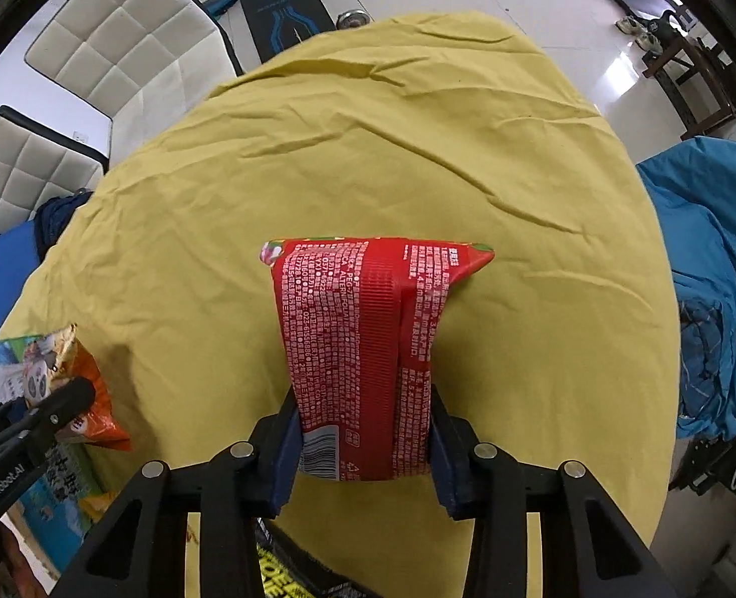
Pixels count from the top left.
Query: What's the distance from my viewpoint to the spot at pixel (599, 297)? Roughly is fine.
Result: 120 mm
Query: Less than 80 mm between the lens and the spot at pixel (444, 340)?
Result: Nope
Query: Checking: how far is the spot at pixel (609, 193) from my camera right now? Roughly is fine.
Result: 118 mm
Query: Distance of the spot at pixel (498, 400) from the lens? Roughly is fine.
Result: 131 mm
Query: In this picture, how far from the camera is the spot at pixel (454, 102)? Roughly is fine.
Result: 130 mm
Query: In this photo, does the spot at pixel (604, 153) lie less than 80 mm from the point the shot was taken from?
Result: Nope
